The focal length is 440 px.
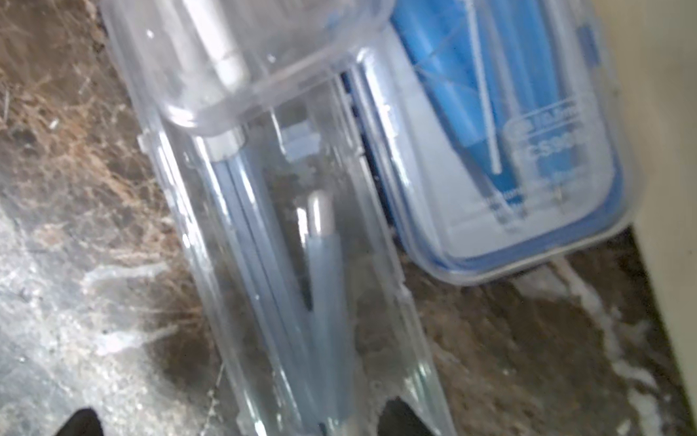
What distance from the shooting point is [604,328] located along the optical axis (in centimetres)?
13.3

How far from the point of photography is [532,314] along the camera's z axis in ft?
0.423

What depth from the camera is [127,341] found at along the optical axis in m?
0.109

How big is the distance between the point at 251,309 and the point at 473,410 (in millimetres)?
62

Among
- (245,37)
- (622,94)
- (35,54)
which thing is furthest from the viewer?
(622,94)

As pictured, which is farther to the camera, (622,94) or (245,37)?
(622,94)

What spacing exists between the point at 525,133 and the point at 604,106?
1.7 centimetres

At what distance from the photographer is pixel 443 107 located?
0.102 meters

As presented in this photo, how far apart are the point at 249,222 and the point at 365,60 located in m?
0.043

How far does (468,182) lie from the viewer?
104 millimetres

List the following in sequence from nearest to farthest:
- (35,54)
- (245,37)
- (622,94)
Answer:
(245,37)
(35,54)
(622,94)

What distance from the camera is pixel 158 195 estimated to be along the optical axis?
0.346 ft

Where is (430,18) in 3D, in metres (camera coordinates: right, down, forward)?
(0.016, -0.040, 0.098)

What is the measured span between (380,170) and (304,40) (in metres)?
0.039

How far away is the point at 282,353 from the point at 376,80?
6.3 cm

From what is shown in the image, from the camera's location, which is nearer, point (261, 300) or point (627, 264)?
point (261, 300)

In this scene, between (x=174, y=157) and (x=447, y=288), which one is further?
(x=447, y=288)

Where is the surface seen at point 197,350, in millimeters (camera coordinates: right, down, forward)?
(-40, 33, 114)

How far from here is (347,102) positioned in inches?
4.00

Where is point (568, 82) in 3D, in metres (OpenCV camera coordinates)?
(0.044, -0.027, 0.105)

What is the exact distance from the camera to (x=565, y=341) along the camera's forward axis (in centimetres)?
13.2

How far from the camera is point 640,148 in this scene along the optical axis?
0.389ft

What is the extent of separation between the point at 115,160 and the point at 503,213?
0.091m
